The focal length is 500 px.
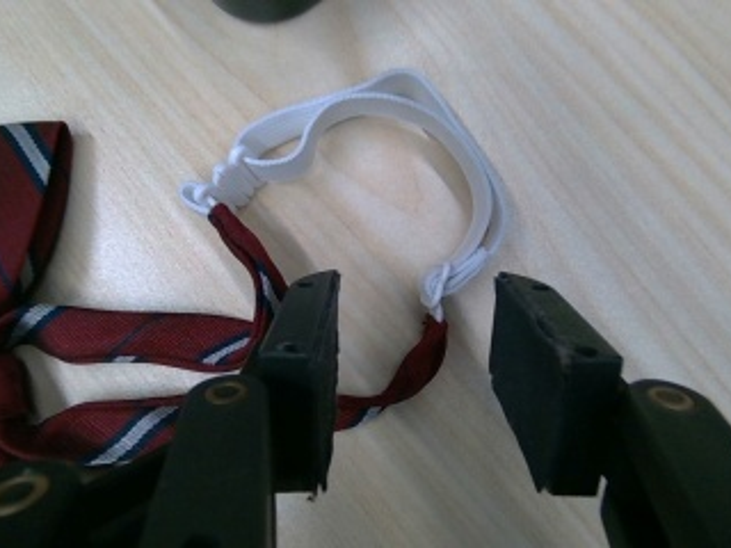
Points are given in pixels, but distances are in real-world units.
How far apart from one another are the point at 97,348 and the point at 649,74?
0.158 m

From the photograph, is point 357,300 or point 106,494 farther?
point 357,300

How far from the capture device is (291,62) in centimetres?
13.2

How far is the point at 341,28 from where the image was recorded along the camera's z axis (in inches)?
5.21

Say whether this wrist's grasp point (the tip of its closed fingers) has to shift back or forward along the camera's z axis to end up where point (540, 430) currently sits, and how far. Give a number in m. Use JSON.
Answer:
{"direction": "back", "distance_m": 0.034}

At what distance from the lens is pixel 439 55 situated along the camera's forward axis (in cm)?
13.2

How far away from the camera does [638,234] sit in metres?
0.128

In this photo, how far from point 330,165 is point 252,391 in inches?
3.01

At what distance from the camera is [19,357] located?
126 millimetres

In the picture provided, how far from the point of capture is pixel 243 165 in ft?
0.401

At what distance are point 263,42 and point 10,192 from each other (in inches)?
2.88

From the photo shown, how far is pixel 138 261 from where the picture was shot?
128 mm

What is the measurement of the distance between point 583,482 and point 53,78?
0.505ft

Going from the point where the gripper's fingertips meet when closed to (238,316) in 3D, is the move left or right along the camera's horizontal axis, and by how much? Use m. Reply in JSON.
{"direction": "left", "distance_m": 0.042}

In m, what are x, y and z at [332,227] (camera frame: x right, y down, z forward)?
(-0.009, -0.012, 0.128)

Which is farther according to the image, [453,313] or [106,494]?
[453,313]

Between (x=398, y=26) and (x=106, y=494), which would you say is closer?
(x=106, y=494)

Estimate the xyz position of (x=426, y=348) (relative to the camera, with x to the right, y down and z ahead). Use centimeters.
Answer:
(1.5, 1.8, 12.0)

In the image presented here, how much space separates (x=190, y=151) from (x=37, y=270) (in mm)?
48

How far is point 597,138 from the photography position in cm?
13.0

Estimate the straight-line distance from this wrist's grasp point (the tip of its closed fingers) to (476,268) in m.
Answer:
0.025

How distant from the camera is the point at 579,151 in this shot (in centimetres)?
13.0

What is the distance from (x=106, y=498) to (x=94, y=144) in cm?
10.3

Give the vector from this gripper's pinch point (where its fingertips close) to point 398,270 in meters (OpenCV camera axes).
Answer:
(-0.001, -0.007, 0.015)

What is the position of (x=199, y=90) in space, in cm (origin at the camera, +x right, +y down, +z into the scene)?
(-4.4, -4.9, 13.1)
